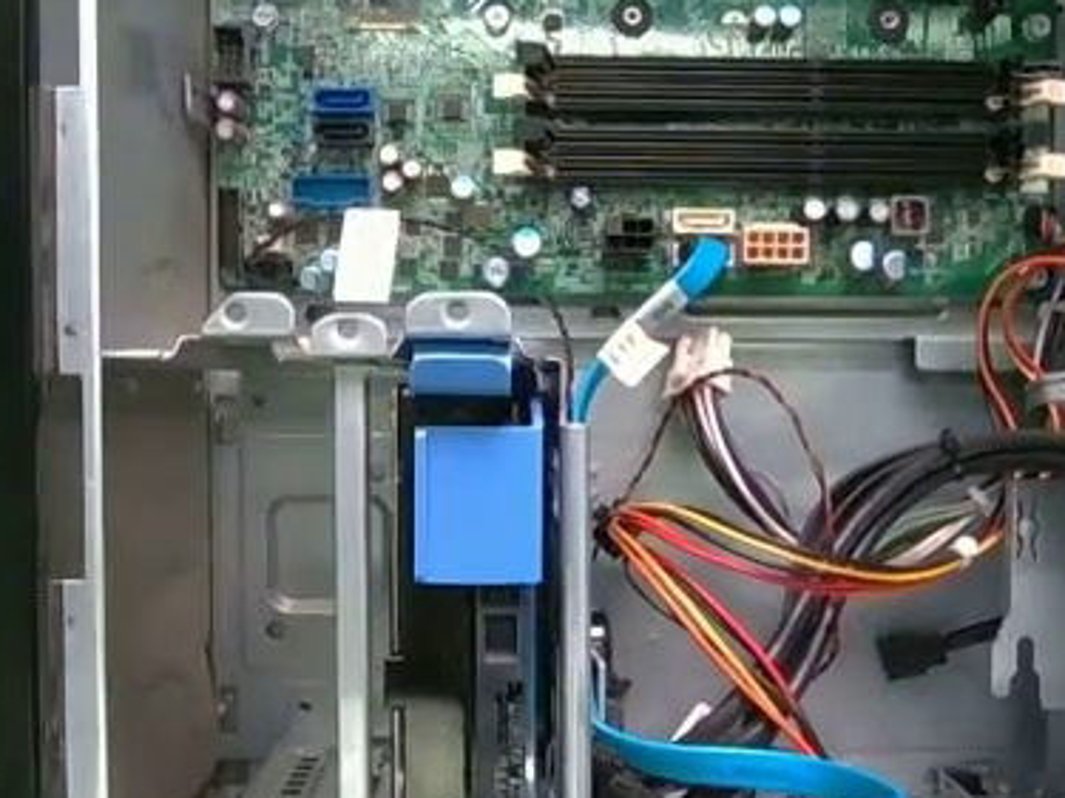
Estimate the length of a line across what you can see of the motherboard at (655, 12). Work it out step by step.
Physical size: about 24.3 cm
Opposite edges: (217, 12), (1057, 12)
Size in the image = 1057 - 217 = 840 px
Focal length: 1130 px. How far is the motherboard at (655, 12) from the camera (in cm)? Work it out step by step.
Depth = focal length * physical size / size in the image = 1130 * 24.3 / 840 = 32.7 cm
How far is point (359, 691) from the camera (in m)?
0.189
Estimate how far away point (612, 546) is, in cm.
31.0
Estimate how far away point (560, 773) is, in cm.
19.8
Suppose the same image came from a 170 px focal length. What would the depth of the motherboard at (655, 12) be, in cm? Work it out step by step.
Depth = focal length * physical size / size in the image = 170 * 24.3 / 840 = 4.9 cm
